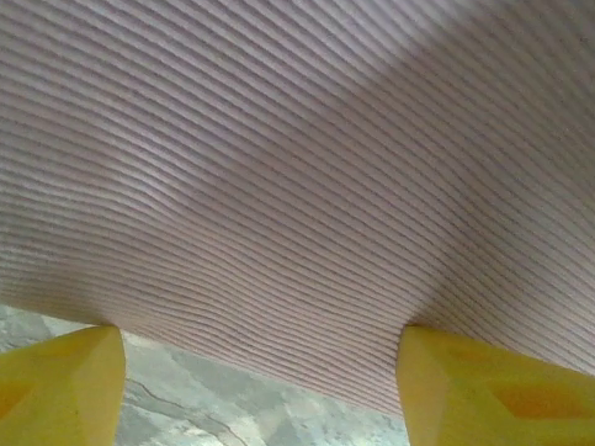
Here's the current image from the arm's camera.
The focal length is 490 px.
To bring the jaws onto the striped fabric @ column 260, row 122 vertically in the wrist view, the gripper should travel 4.7cm up.
